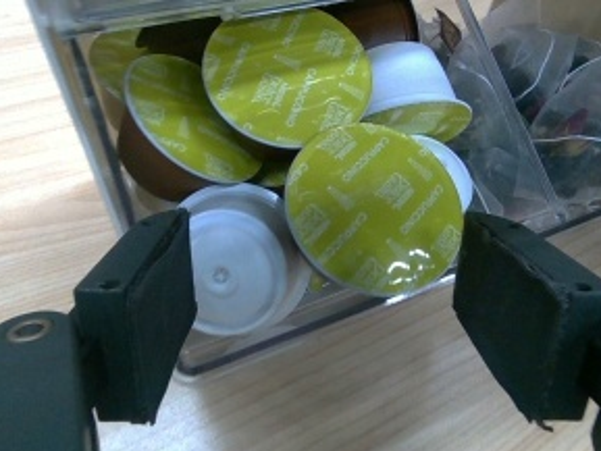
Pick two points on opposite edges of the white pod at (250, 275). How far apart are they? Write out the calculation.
Actual size: about 4.7 cm
Opposite edges: (241, 183), (256, 330)
Size in the image = sqrt((256 - 241)^2 + (330 - 183)^2) = 148 px
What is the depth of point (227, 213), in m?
0.133
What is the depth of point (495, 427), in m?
0.180
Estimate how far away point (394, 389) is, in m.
0.187
